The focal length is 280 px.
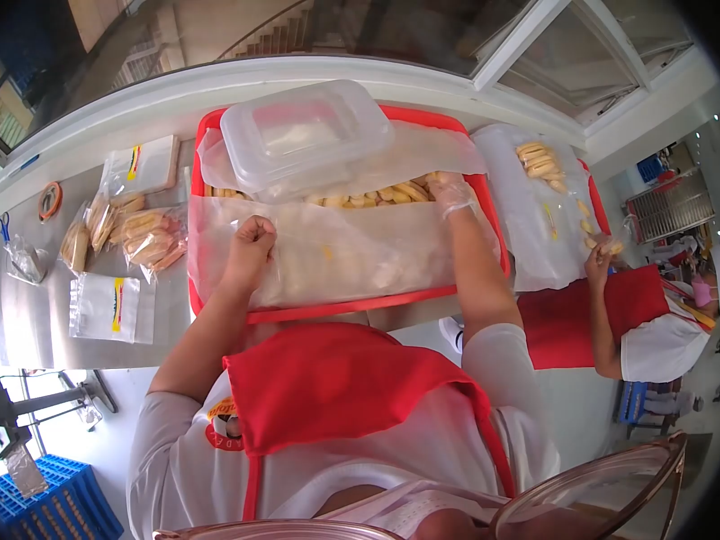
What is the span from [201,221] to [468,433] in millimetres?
462

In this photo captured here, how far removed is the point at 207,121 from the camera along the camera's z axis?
0.423 metres

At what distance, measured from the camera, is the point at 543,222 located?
1.948 feet

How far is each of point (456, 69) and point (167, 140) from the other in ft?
2.531

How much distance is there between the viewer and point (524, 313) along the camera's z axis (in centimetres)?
76.8

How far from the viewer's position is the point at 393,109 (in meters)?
0.574

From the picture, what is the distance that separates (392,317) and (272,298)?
352 mm

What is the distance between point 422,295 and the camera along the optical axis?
0.469 metres

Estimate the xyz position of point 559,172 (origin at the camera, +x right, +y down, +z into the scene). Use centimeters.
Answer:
(60.1, -29.0, 62.8)

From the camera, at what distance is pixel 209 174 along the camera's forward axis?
1.230 ft

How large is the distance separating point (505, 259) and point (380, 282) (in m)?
0.292

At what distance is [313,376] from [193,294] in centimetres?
24.6

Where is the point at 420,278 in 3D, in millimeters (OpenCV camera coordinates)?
(104, 15, 468)

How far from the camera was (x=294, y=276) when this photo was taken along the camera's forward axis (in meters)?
0.440

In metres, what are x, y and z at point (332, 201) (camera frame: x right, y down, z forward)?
(-0.050, -0.126, 0.495)

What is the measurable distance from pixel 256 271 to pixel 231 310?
0.210 feet

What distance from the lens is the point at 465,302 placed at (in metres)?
0.408

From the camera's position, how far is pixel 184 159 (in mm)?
492
